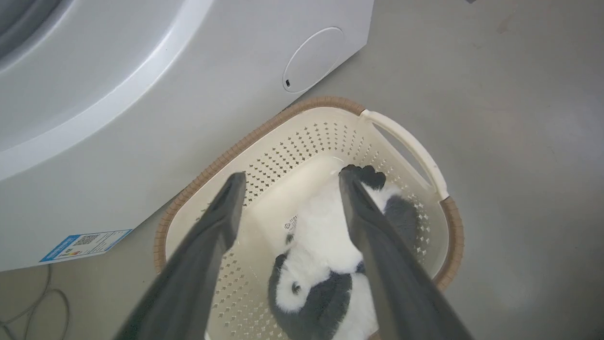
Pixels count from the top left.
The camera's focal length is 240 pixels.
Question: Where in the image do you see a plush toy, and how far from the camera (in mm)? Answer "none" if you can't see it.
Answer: x=319, y=238, 263 mm

